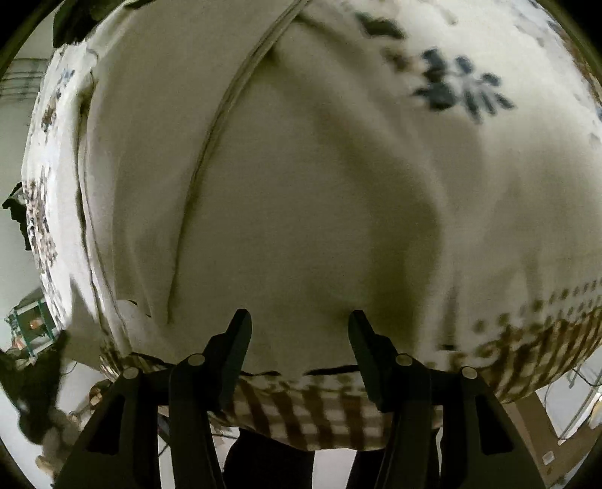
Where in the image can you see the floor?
[569,401]

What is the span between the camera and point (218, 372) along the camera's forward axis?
75 millimetres

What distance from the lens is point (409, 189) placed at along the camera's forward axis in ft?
0.327

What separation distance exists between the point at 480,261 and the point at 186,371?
14.7cm

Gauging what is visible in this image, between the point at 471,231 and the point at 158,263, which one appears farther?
the point at 158,263

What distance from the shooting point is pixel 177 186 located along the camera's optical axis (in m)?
0.135

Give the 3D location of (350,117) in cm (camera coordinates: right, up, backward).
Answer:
(2.6, 6.6, -9.6)

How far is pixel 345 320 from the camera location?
132mm

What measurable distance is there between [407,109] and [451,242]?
6.9 centimetres

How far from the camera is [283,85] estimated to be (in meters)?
0.101

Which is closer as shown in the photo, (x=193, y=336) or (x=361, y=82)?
(x=361, y=82)

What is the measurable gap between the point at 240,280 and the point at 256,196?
54 mm

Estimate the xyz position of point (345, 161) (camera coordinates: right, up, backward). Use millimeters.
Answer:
(24, 45, -107)

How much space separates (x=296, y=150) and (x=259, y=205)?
37mm

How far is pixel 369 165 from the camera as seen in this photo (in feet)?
0.339

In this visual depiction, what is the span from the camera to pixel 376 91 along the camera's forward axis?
3.45 inches

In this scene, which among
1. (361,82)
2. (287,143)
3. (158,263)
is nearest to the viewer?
(361,82)

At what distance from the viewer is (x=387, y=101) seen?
8.8 centimetres
